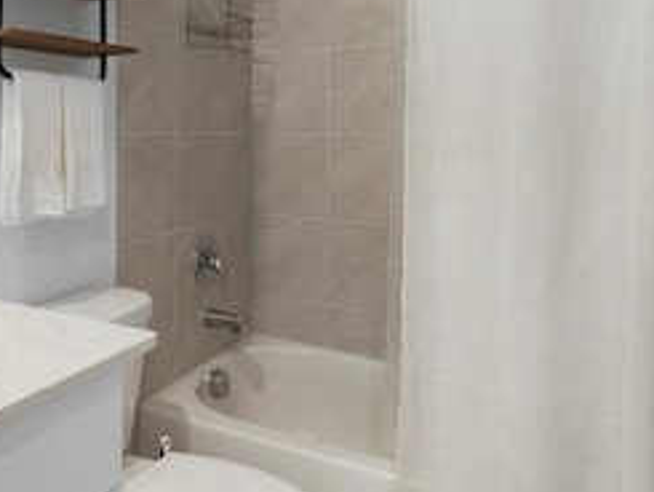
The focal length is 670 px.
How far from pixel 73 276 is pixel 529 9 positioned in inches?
46.6

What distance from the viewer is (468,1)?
1.43 metres

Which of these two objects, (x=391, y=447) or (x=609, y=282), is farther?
(x=391, y=447)

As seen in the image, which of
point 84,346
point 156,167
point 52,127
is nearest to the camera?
point 84,346

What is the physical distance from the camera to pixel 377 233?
7.89 feet

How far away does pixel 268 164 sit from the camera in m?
2.50

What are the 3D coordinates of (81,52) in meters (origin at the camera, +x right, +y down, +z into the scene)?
(-0.57, -0.45, 1.43)

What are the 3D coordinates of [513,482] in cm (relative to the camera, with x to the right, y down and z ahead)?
(33, 44, 156)

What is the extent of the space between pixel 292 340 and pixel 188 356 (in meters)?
0.50

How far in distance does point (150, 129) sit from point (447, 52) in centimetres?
86

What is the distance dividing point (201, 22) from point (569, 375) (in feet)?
4.52

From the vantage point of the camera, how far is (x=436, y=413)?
5.19 feet

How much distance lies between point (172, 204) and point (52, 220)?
517 mm

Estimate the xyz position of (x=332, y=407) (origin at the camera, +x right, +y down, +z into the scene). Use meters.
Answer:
(-0.02, 0.51, 2.45)

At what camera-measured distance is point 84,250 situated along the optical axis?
165 centimetres

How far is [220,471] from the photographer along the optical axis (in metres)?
1.61

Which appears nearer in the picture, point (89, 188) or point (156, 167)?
point (89, 188)

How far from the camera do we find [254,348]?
8.04ft

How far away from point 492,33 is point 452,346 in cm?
65

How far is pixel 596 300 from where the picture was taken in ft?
4.82

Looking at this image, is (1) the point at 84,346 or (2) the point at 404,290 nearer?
(1) the point at 84,346

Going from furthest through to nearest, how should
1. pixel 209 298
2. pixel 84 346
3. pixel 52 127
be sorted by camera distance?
1. pixel 209 298
2. pixel 52 127
3. pixel 84 346

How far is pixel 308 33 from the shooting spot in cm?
236
